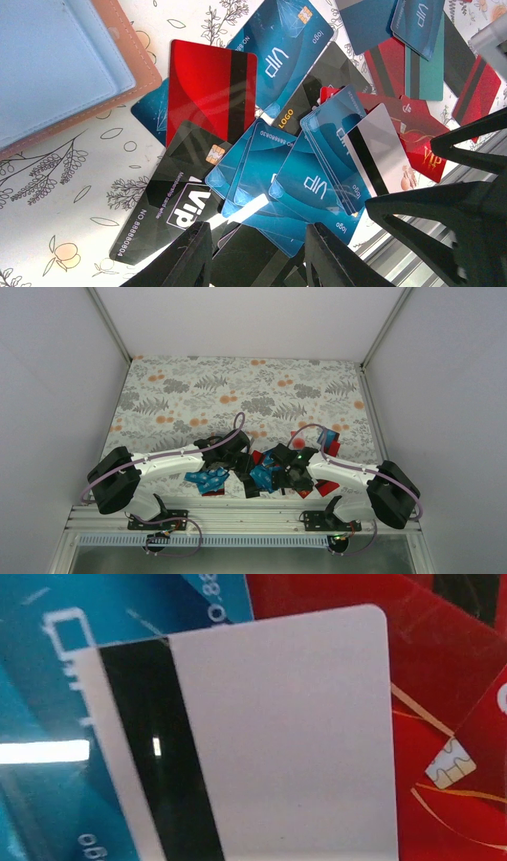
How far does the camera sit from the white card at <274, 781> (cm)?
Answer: approximately 8.8 cm
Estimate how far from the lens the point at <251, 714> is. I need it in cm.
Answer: approximately 8.3 cm
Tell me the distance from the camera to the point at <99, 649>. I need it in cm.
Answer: approximately 8.1 cm
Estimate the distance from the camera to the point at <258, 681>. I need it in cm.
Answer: approximately 8.1 cm
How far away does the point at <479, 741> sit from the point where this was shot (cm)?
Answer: approximately 8.2 cm
